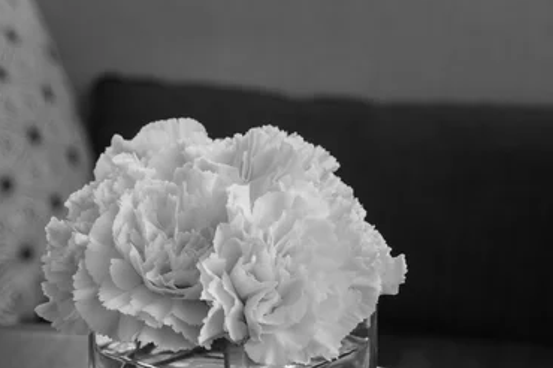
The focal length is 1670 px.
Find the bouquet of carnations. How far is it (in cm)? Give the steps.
Location: (215, 246)
Edges: (48, 237), (404, 261)
Size in the image = sqrt((404 - 48)^2 + (261 - 237)^2) = 357 px
Real size ≈ 15.1 cm
Depth = focal length * real size / size in the image = 1670 * 15.1 / 357 = 70.6 cm
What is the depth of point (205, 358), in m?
0.727
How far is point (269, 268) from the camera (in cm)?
69.0
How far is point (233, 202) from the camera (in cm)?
69.7
